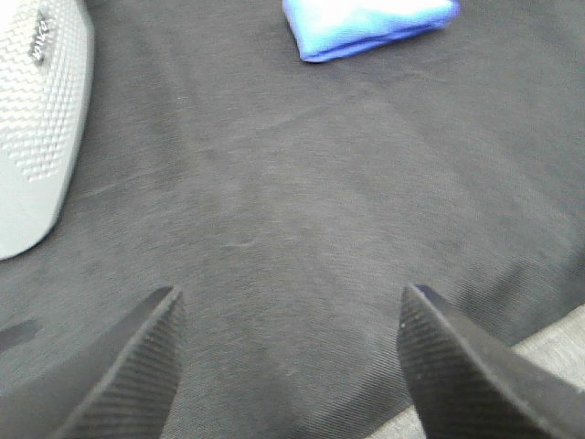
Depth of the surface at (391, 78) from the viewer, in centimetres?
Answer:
50.0
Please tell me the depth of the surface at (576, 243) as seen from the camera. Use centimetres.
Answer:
38.9
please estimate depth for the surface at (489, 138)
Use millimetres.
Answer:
453
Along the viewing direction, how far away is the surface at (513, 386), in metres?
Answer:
0.073
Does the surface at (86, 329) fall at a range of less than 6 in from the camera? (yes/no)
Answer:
no
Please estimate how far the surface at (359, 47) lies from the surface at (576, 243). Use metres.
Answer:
0.294
